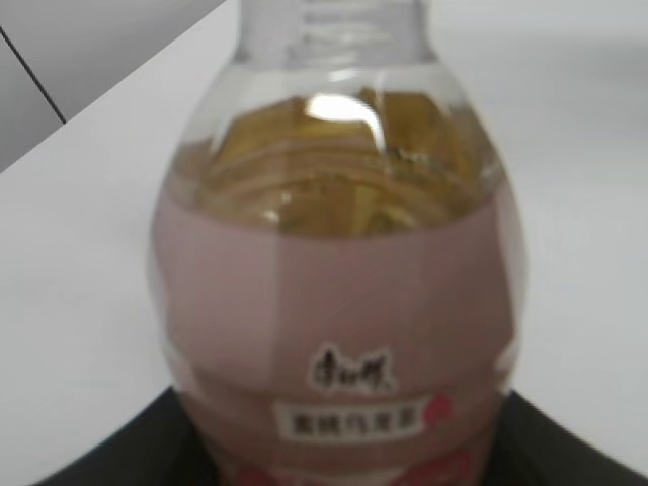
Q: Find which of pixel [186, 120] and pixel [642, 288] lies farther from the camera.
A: pixel [186, 120]
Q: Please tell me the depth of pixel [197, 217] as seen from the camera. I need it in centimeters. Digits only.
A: 34.4
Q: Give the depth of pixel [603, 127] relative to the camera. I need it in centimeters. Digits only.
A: 32.4
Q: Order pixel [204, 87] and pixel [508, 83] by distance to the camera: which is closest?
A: pixel [508, 83]
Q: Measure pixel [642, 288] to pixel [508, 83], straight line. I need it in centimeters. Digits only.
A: 19.5
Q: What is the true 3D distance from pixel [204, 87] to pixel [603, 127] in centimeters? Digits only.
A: 34.1
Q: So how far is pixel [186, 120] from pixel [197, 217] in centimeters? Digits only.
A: 13.5
